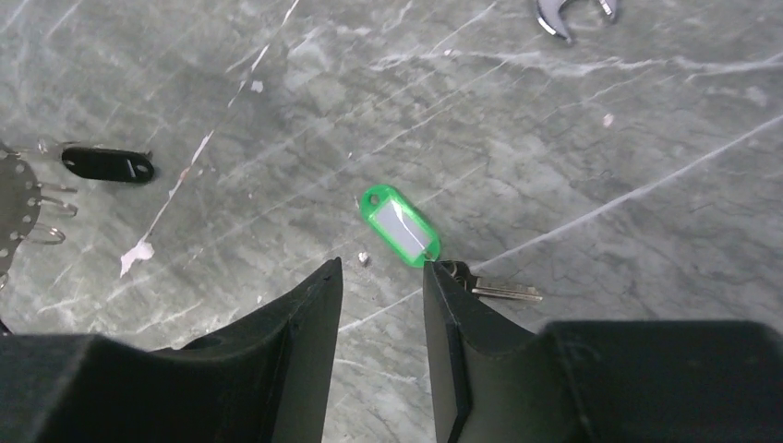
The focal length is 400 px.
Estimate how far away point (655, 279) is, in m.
0.17
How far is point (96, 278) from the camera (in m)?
0.26
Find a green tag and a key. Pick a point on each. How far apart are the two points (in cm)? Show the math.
Green tag: pixel (390, 214), depth ≈ 20.0 cm
Key: pixel (482, 286), depth ≈ 19.3 cm
Difference in the image plane ≈ 5.6 cm
Depth difference = 20.0 − 19.3 = 0.7 cm
Distance = √(difference in the image plane² + depth difference²) = √(5.6² + 0.7²) = 5.6 cm
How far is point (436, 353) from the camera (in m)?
0.11
